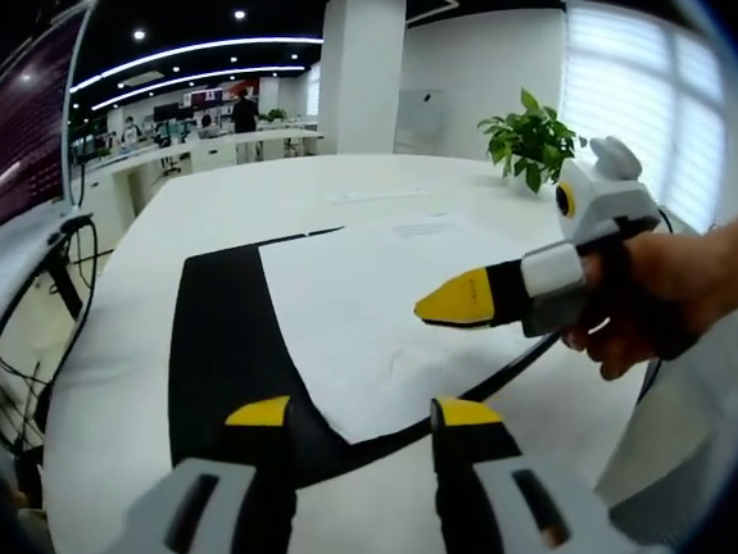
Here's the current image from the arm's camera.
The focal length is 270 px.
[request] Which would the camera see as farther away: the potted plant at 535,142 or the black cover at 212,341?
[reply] the potted plant
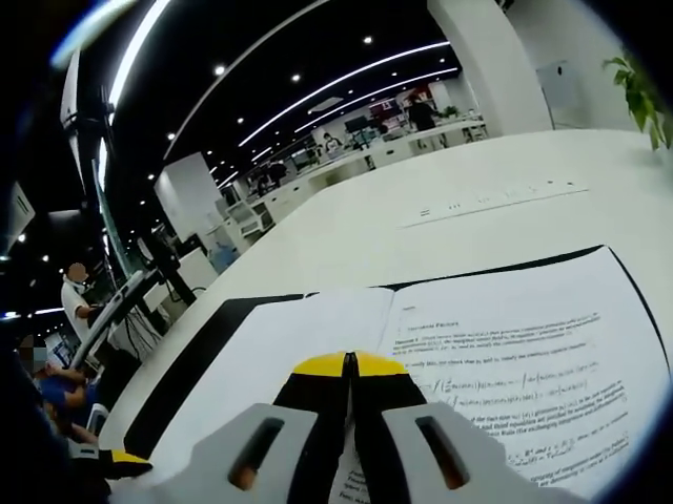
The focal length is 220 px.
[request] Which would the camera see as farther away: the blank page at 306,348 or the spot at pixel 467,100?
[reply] the spot at pixel 467,100
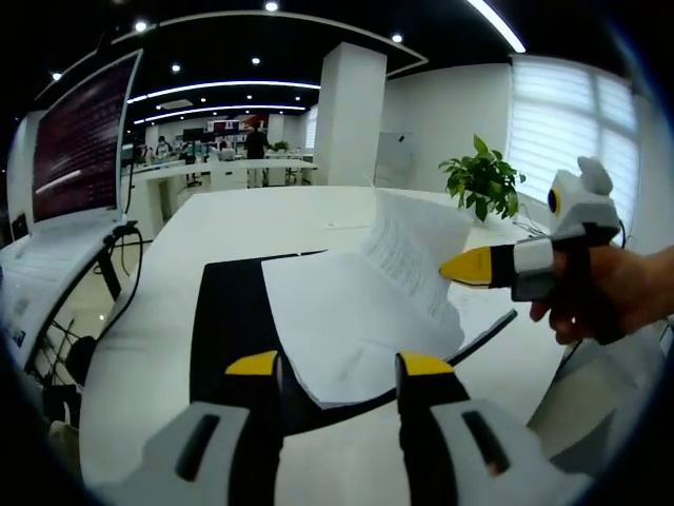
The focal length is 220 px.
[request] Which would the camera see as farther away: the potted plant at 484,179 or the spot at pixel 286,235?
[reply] the potted plant at 484,179
